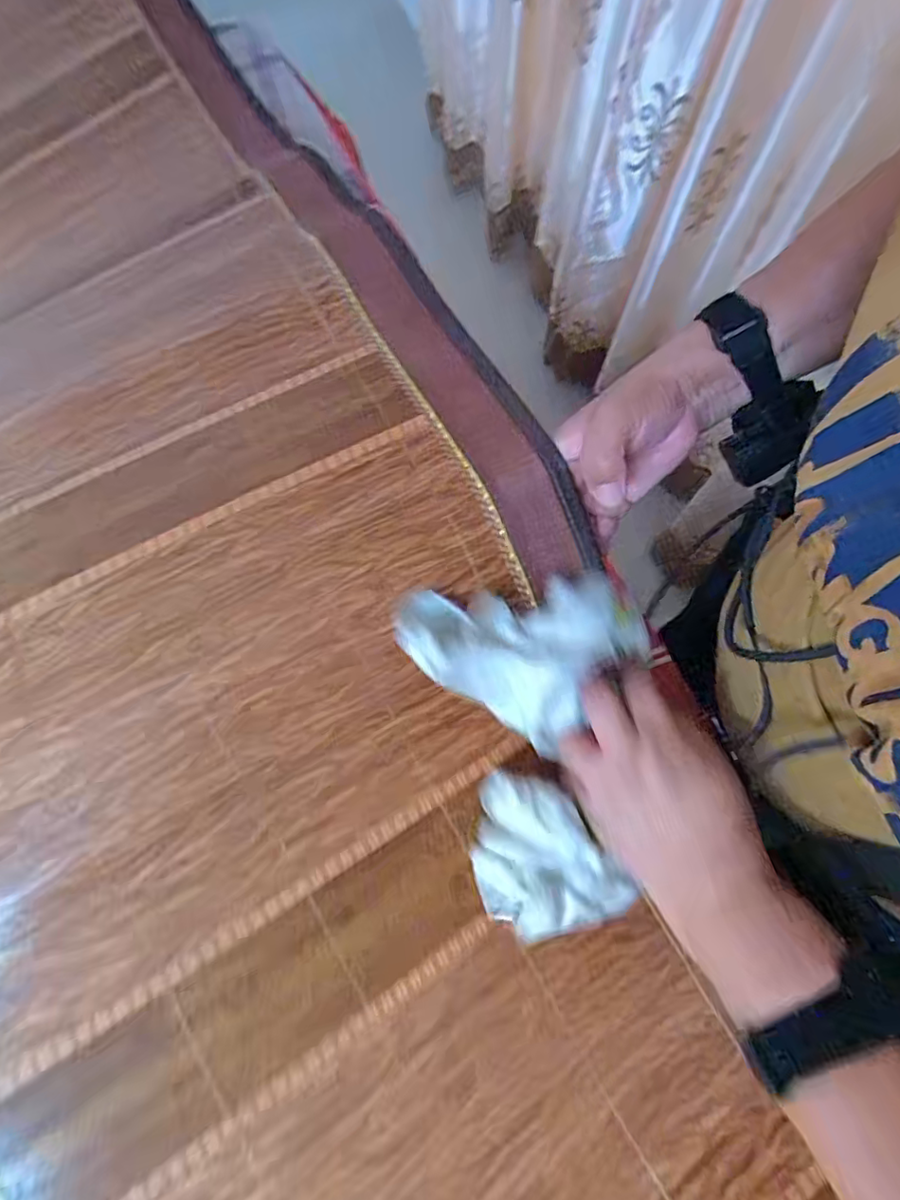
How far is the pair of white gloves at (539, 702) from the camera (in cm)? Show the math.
Endpoints: (486, 593), (595, 926)
True span ≈ 19.5 cm
Span in the image = sqrt((595 - 486)^2 + (926 - 593)^2) = 350 px
Focal length ≈ 570 px
Depth = focal length * true span / span in the image = 570 * 19.5 / 350 = 31.8 cm
